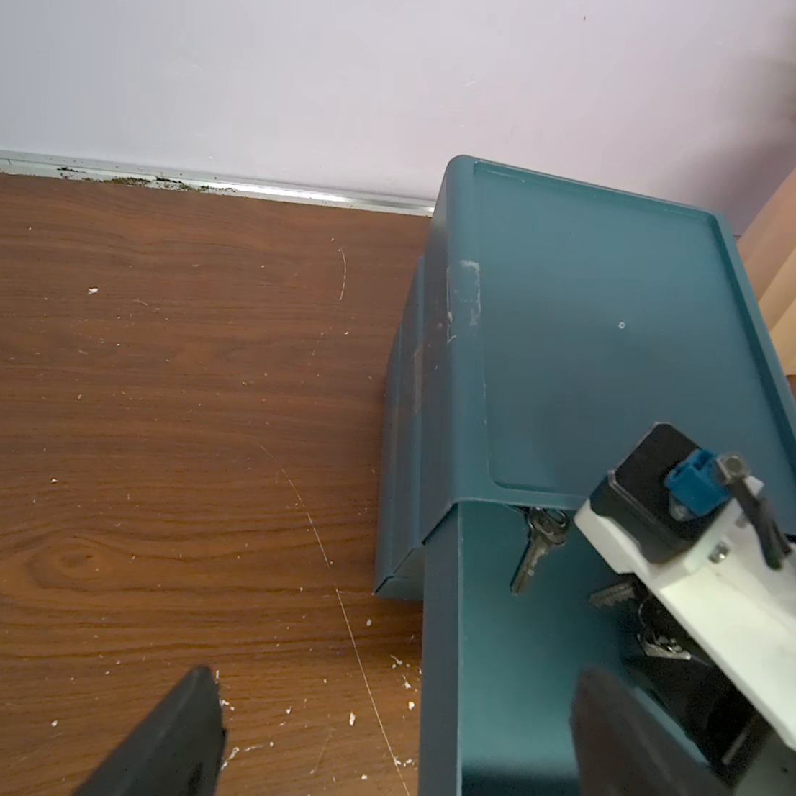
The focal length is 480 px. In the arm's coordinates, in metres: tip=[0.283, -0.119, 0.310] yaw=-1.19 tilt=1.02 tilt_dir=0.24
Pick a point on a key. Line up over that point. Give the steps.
Key: at (549, 524)
Where the gripper would land: (302, 701)
Offset right in the picture ≈ 0.092 m
Offset up in the picture ≈ 0.062 m
Picture right, in the arm's axes = (cos(yaw), sin(yaw)) = (cos(-1.19), sin(-1.19)) = (0.372, -0.928)
Picture up, in the arm's axes = (-sin(yaw), cos(yaw)) = (0.928, 0.372)
Move = offset right × picture right + offset up × picture up = 0.092 × (0.372, -0.928) + 0.062 × (0.928, 0.372) = (0.092, -0.062) m
Target = tip + move = (0.283, -0.119) + (0.092, -0.062) = (0.375, -0.181) m
Distance to move = √(0.092² + (-0.062)²) = 0.111 m
Lined up before moving (within 0.02 m)? 0.111 ≥ 0.02, so no
